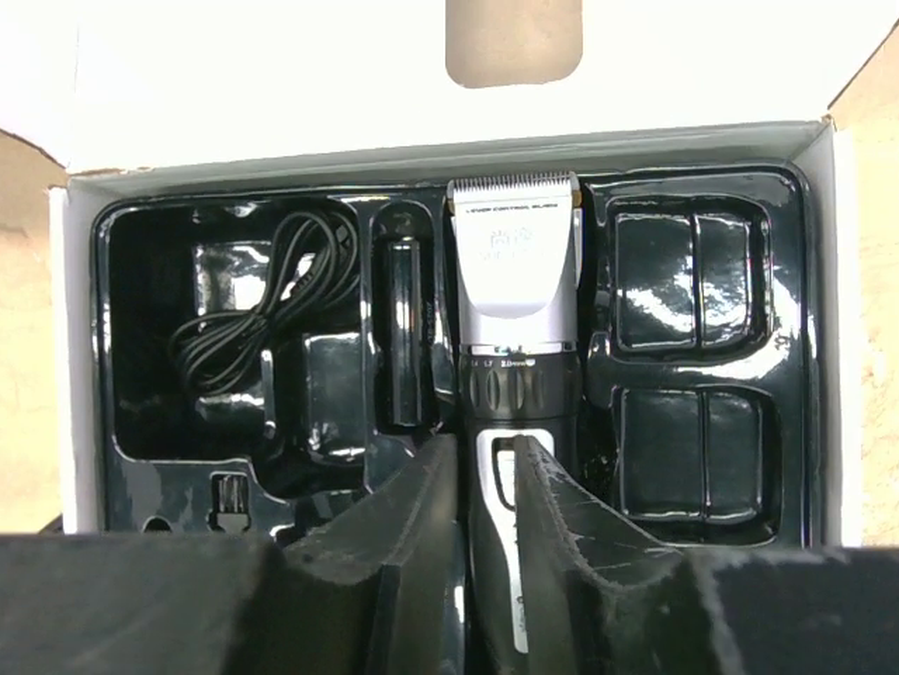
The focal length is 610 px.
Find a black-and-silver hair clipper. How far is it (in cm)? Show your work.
Location: (517, 211)
Endpoints: (466, 426), (574, 420)
Span in the image = sqrt((574 - 466)**2 + (426 - 420)**2) = 108 px
True span ~ 3.6 cm
Depth = focal length * true span / span in the image = 610 * 3.6 / 108 = 20.3 cm
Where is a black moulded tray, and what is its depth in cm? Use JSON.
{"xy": [261, 460], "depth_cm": 22.6}
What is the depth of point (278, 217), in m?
0.230
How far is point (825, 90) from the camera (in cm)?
17.5
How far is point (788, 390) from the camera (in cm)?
18.8
